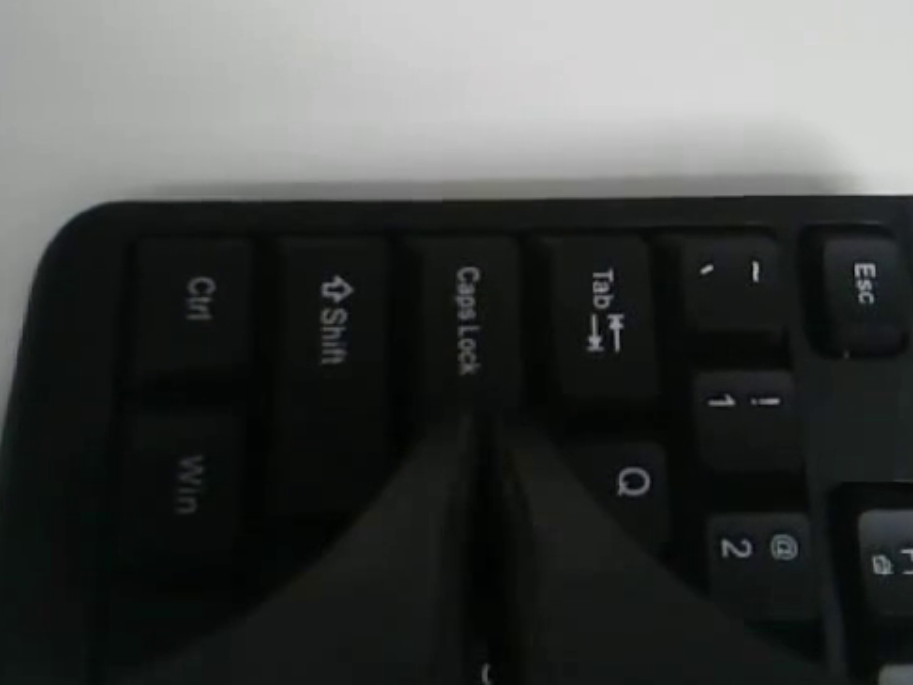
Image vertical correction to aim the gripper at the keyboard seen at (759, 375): up
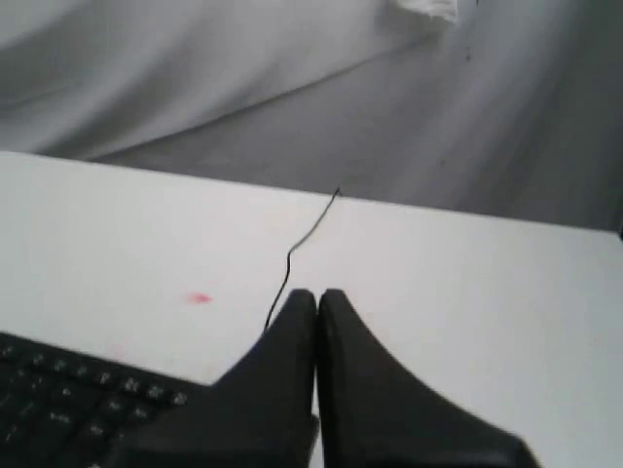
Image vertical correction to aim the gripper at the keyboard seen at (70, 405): down
